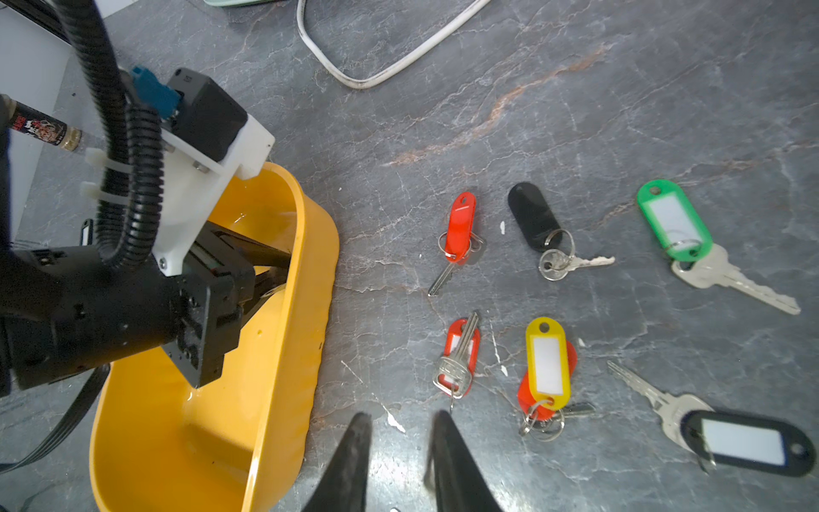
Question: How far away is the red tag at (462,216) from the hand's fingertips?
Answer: 139 mm

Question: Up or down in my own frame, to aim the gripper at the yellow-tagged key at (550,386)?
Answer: down

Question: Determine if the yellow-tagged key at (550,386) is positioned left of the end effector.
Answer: no

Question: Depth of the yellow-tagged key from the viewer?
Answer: 167 mm

